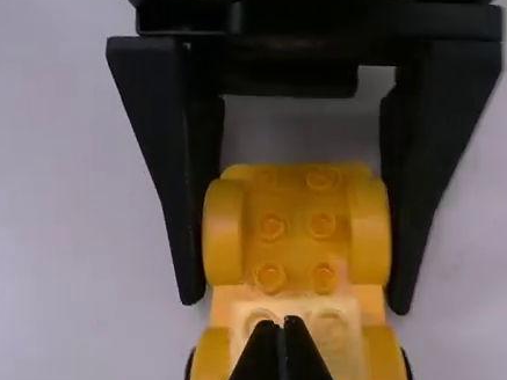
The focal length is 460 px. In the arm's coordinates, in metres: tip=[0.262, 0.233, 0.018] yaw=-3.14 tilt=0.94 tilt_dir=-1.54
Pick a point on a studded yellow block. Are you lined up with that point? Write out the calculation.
Studded yellow block: pixel (296, 235)
Where the gripper would land if lowered straight down: (287, 369)
Offset right in the picture ≈ 0.004 m
Offset up in the picture ≈ 0.034 m
Picture right, in the arm's axes = (cos(yaw), sin(yaw)) = (cos(-3.14), sin(-3.14)) = (-1.000, -0.002)
Picture up, in the arm's axes = (-sin(yaw), cos(yaw)) = (0.002, -1.000)
Move = offset right × picture right + offset up × picture up = 0.004 × (-1.000, -0.002) + 0.034 × (0.002, -1.000) = (-0.004, -0.034) m
New position = tip + move = (0.262, 0.233) + (-0.004, -0.034) = (0.258, 0.199) m
Distance to move = √((-0.004)² + (-0.034)²) = 0.034 m
Lined up (within 0.02 m)? 0.034 ≥ 0.02, so no
